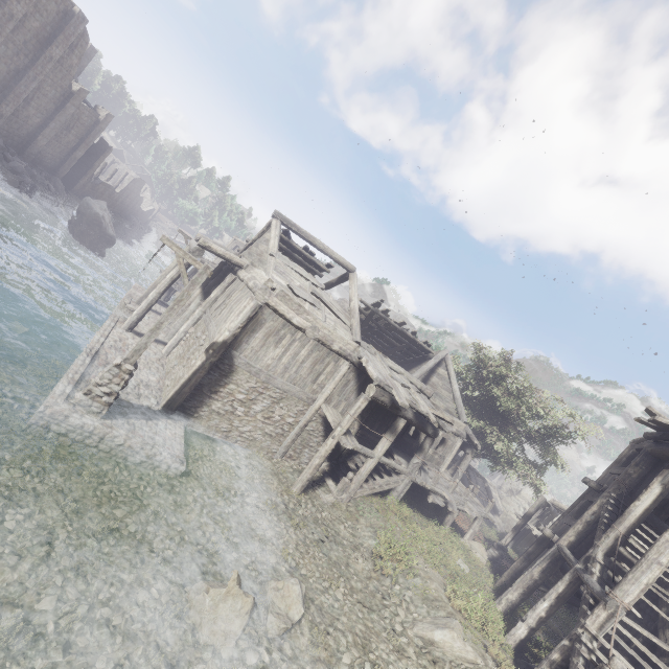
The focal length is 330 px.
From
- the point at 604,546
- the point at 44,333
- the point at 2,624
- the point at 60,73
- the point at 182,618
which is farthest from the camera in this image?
the point at 60,73

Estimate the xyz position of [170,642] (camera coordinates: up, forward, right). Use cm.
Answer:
(-536, 583, -285)

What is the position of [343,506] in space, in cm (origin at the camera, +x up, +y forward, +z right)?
(-694, 1350, 36)

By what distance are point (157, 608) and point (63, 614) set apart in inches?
59.8

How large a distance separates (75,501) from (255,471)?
624cm

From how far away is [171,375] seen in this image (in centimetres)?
1303

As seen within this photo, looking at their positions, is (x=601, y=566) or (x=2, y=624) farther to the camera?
(x=601, y=566)

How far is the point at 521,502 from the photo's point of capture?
45.1m

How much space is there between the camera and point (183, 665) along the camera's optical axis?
5.62 metres

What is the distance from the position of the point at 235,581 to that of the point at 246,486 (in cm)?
448

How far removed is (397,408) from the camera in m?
13.5

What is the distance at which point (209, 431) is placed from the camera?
1291 centimetres

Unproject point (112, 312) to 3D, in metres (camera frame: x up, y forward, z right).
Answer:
(1.23, 18.23, -12.11)

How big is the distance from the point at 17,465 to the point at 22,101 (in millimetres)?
35229

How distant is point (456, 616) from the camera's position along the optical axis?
388 inches

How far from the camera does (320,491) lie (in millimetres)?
13812

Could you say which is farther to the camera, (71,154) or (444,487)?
(71,154)

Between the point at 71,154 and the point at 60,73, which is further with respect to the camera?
the point at 71,154

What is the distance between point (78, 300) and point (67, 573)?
15.8 meters

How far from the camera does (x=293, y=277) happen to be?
545 inches

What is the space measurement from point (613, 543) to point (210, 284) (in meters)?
19.1

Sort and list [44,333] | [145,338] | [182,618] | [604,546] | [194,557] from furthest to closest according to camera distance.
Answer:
[44,333] → [604,546] → [145,338] → [194,557] → [182,618]

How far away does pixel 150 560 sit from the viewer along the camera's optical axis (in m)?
7.00
